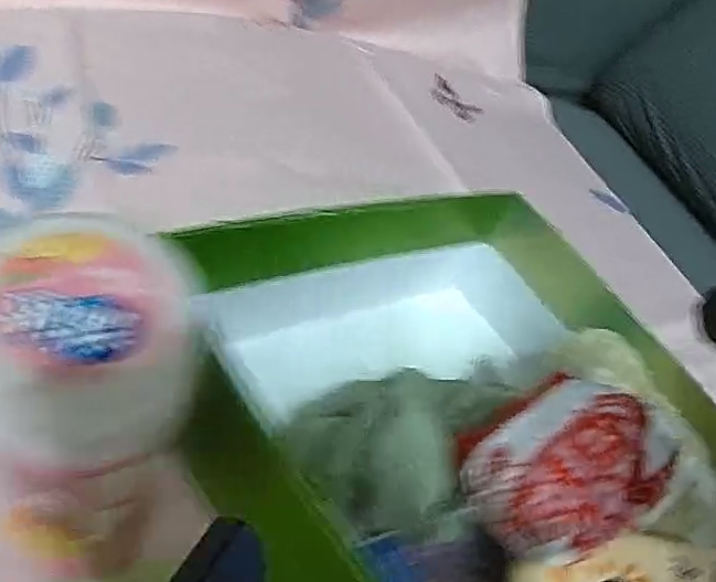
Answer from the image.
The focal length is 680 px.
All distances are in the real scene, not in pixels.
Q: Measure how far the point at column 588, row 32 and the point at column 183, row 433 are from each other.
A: Approximately 73.8 cm
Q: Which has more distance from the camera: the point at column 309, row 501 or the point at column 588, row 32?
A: The point at column 588, row 32
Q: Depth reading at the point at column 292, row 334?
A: Approximately 30.4 cm
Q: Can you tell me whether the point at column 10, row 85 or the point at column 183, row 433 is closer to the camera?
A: The point at column 183, row 433
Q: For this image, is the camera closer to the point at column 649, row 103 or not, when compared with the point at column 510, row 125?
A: No
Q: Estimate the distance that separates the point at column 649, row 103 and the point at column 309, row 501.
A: Approximately 70.6 cm
